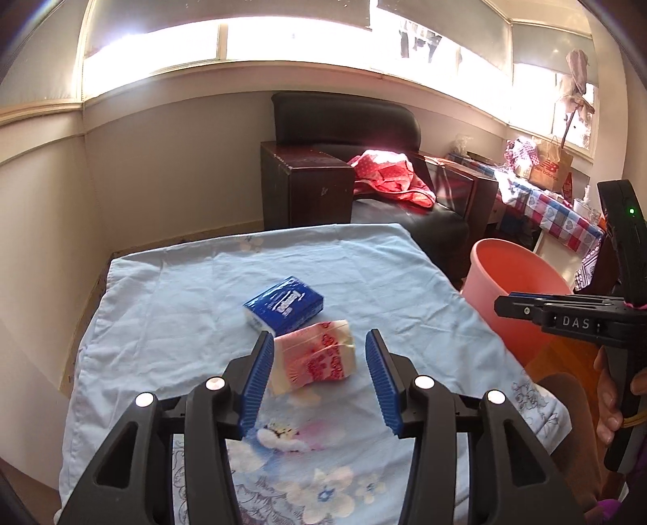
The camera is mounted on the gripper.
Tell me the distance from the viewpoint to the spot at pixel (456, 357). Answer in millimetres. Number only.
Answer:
231
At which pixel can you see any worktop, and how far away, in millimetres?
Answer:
(170, 323), 255 mm
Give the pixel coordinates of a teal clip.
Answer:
Can't see any teal clip
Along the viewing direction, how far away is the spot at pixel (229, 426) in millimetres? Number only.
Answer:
61
